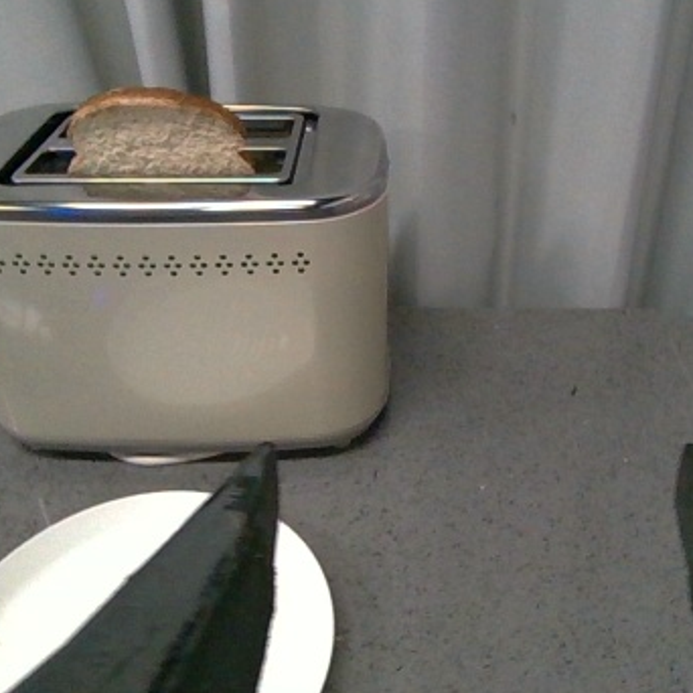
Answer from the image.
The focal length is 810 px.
[request] How far is the plate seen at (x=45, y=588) displaced sideways from the gripper fingers? (Unit: cm) No need to be exact. Number only. Use signs: + is right.
[reply] -19
[request] Figure out if the end effector must move up or down in its own image frame to point at the plate.
[reply] down
[request] For alignment with the toaster, what lateral step should the arm take? (Unit: cm) No need to be exact. Number only. Use signs: + is right.
[reply] -14
[request] How far should you strafe to line up with the bread seen at (x=132, y=132)? (Unit: cm) No need to be exact. Number only. Positive means right.
[reply] -15
[request] How far does the TCP still need to travel forward to reach the level of the toaster? (Unit: cm) No need to be exact. Number only.
[reply] 30
